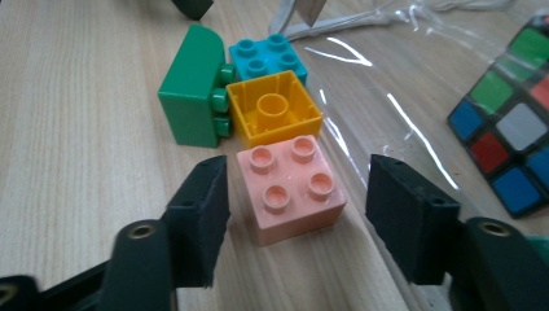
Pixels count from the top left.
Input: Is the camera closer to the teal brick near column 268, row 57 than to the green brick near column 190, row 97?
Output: no
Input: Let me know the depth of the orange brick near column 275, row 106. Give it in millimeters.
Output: 121 millimeters
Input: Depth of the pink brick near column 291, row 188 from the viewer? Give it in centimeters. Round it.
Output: 10 centimeters
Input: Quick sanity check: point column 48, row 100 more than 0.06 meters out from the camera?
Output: yes
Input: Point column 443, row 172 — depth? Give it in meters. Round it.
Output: 0.13 meters
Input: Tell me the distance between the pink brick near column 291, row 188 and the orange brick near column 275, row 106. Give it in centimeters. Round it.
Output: 4 centimeters
